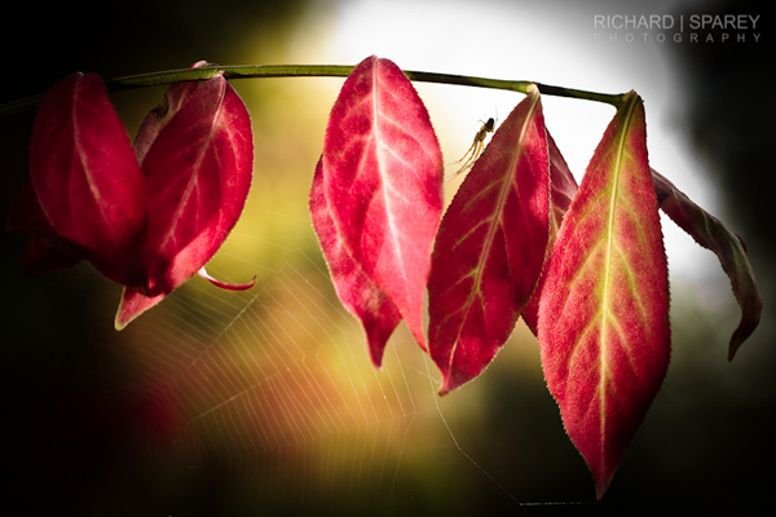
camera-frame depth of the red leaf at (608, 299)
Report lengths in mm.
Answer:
approximately 86 mm
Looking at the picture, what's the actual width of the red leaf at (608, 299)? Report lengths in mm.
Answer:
approximately 16 mm
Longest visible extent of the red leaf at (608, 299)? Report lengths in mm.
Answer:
approximately 53 mm
